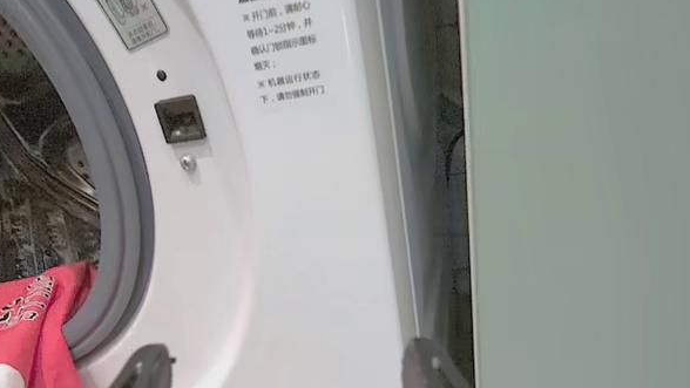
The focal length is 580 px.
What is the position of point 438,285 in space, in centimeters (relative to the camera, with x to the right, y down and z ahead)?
(5.2, 5.3, 32.8)

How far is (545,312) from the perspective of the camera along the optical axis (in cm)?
29.7

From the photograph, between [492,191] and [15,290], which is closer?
[492,191]

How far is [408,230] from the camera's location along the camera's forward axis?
0.29m

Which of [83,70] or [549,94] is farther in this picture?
[83,70]

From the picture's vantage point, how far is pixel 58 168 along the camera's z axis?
69.4 centimetres

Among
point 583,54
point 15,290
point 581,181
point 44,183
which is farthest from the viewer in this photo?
point 44,183

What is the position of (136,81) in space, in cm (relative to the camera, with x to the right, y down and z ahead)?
(-10.5, -5.6, 28.6)

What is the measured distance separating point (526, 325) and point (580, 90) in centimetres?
12.2

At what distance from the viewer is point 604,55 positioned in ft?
0.79

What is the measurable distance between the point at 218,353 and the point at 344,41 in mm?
210

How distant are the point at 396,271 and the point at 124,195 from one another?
157mm

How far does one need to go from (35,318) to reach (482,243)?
11.80 inches

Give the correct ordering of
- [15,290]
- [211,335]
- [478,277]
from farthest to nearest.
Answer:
1. [15,290]
2. [211,335]
3. [478,277]

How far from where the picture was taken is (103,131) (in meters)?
0.30

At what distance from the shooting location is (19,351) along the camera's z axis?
353mm

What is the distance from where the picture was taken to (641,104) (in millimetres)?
247

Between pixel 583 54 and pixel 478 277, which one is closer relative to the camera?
pixel 583 54

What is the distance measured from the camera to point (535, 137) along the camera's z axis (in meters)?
0.26

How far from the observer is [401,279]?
30.0 centimetres

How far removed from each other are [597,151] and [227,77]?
0.16 meters

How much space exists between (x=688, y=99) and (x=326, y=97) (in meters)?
0.14

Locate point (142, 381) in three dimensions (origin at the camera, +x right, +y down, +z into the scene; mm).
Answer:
(-32, 30, 85)
